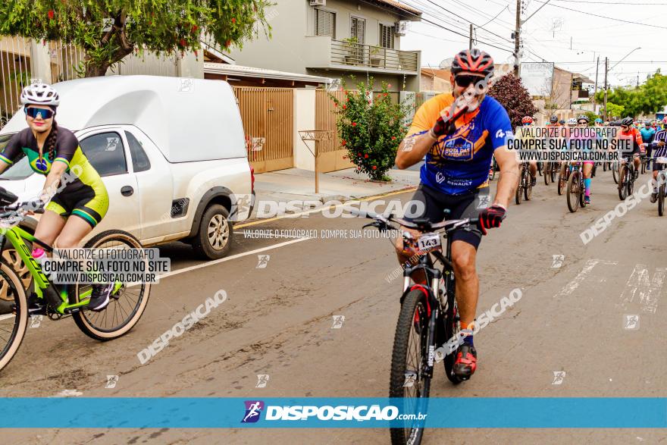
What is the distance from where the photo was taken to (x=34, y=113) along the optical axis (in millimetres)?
5031

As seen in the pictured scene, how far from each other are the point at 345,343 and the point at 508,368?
54.1 inches

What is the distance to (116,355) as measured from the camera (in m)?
5.29

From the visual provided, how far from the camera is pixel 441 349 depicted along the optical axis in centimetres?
435

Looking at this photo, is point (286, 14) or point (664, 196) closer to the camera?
point (664, 196)

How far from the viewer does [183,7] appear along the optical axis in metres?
10.8

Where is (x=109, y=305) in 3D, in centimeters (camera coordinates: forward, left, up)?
(614, 207, -76)

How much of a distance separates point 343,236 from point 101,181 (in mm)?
5457

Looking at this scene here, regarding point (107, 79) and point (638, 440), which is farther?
point (107, 79)

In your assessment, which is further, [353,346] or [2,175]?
[2,175]

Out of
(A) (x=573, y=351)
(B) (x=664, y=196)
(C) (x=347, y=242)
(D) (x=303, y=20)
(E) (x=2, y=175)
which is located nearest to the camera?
(A) (x=573, y=351)

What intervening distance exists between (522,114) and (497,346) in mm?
21341

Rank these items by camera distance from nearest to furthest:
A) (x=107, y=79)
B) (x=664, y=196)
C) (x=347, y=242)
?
(x=107, y=79)
(x=347, y=242)
(x=664, y=196)

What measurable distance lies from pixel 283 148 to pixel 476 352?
15771 millimetres

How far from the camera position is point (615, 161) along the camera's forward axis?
18.5 m

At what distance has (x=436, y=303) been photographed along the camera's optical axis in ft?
13.0

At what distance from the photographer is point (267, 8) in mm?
28109

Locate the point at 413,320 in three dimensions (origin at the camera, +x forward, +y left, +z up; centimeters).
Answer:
(363, -44, -54)

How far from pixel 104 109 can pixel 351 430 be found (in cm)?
528

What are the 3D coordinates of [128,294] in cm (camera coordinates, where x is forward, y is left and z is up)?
(591, 183, -64)

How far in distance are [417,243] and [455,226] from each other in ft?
0.85

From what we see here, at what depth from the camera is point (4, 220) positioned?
474 cm

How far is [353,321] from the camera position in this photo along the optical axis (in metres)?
6.26
